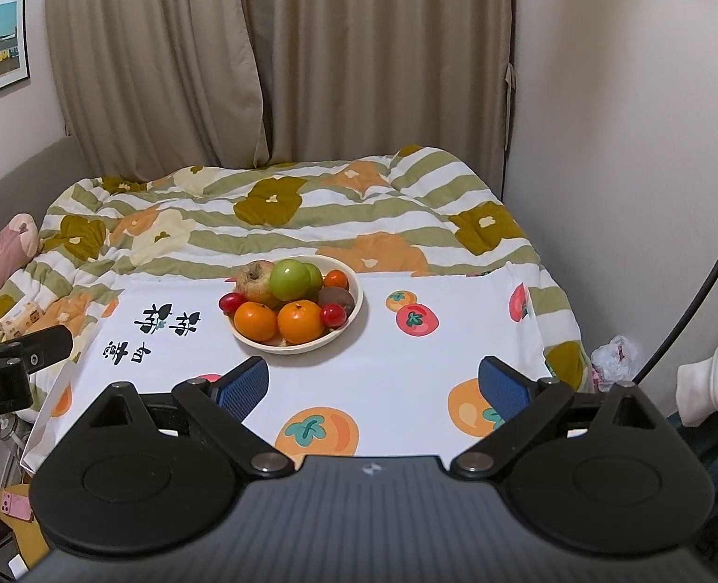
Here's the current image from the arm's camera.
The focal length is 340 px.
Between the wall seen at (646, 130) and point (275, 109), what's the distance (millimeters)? 1296 millimeters
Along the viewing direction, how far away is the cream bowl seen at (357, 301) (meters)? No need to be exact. 0.48 meters
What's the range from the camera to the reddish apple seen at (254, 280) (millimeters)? 473 millimeters
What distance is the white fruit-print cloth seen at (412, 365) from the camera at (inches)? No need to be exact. 17 inches
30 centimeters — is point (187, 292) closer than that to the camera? no
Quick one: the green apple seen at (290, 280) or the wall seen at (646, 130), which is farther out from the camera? the wall
